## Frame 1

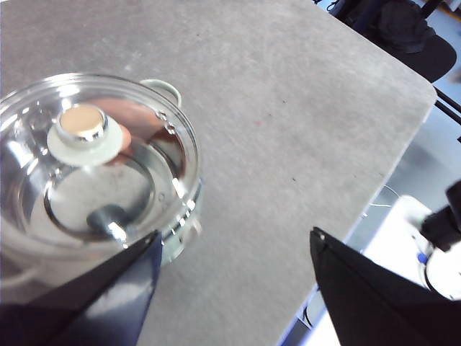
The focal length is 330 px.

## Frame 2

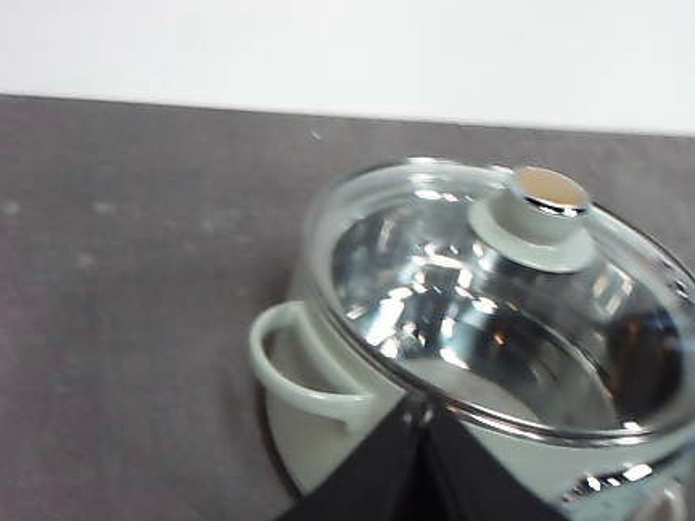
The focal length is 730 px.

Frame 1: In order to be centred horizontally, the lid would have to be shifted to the right.
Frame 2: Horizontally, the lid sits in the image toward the right.
